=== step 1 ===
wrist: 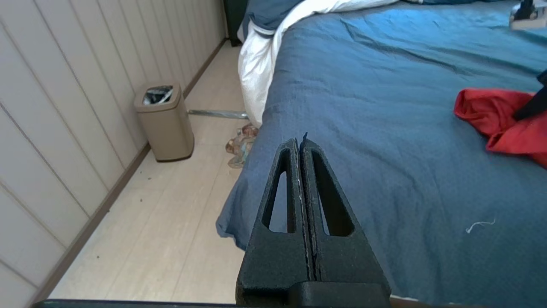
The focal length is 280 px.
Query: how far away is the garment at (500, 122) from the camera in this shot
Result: Approximately 37.1 centimeters.
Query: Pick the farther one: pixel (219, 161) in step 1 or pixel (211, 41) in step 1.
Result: Pixel (211, 41) in step 1.
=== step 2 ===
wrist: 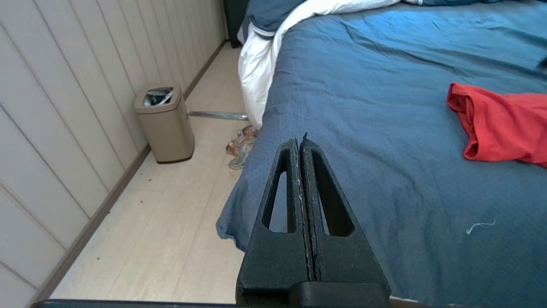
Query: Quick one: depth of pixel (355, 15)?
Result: Approximately 81.1 centimeters.
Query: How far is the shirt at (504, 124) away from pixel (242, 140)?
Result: Approximately 87.7 centimeters.
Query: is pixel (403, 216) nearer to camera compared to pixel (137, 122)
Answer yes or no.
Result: Yes.
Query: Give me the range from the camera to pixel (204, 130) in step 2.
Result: Approximately 124.1 centimeters.
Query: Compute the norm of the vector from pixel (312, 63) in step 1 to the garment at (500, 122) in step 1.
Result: Approximately 32.2 centimeters.
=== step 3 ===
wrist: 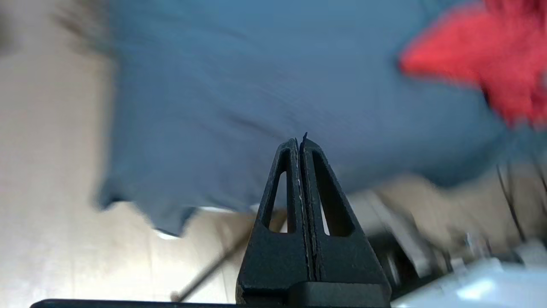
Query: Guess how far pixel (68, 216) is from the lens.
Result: Approximately 81.1 centimeters.
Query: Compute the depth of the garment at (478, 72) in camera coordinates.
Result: Approximately 42.7 centimeters.
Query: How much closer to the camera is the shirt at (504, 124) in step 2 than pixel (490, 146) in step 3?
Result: 8.3 centimeters.
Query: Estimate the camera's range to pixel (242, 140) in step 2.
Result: Approximately 112.6 centimeters.
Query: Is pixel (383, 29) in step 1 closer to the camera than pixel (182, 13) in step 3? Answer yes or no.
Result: No.
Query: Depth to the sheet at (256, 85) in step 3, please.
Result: Approximately 36.3 centimeters.
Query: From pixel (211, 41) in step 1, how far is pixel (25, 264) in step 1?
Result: Approximately 145.3 centimeters.
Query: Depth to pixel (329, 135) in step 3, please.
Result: Approximately 37.6 centimeters.
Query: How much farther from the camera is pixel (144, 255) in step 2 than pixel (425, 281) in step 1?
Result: 42.1 centimeters.
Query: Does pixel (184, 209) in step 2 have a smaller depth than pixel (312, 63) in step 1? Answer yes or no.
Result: No.
